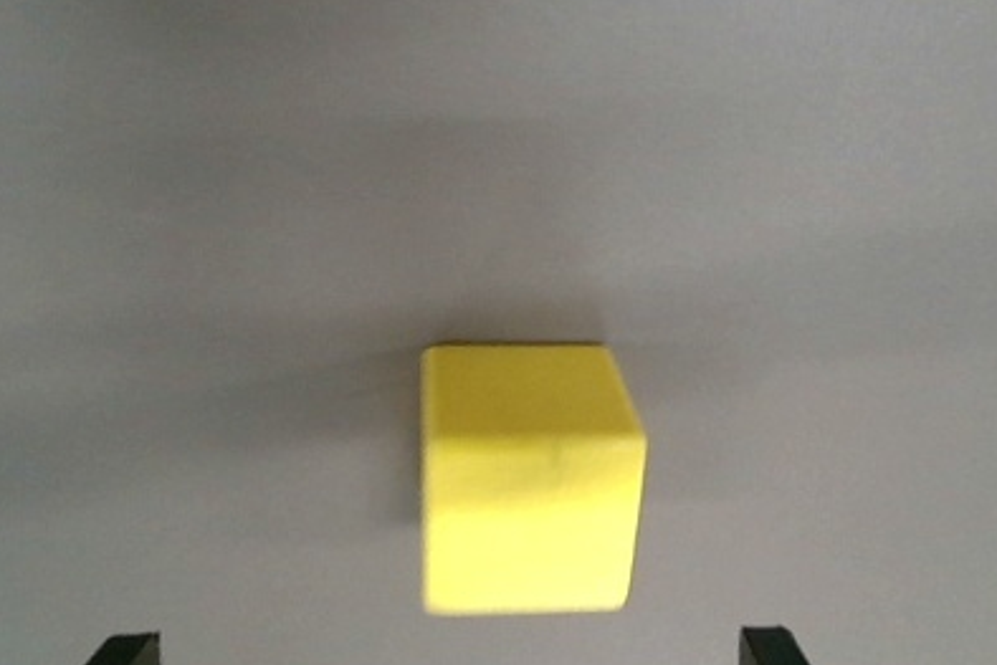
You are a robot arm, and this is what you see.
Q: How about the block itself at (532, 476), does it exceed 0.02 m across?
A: Yes.
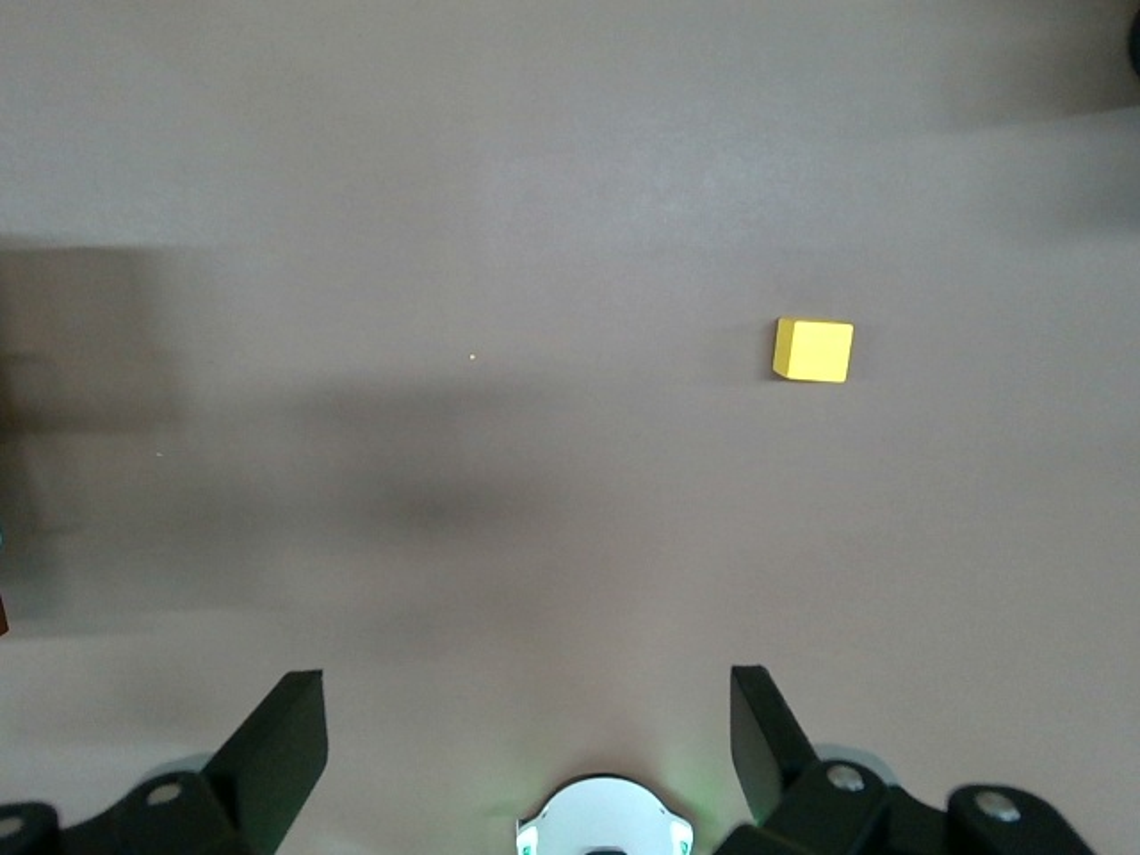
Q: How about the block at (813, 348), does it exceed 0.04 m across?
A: Yes.
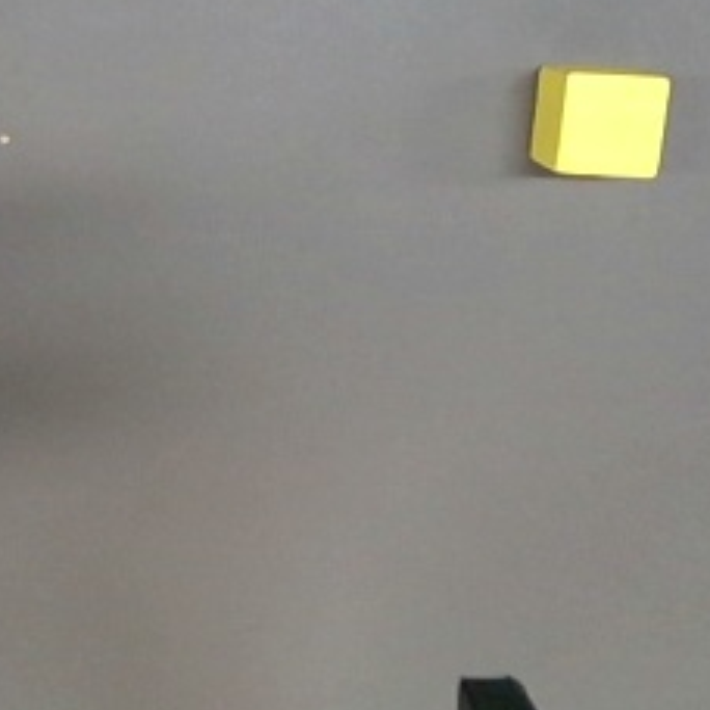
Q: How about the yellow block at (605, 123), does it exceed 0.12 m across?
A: No.
